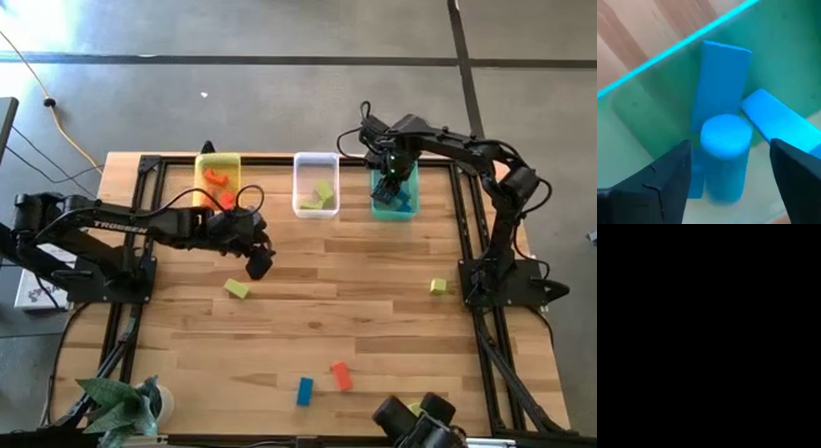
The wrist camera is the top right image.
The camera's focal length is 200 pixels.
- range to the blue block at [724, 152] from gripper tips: 0.7 cm
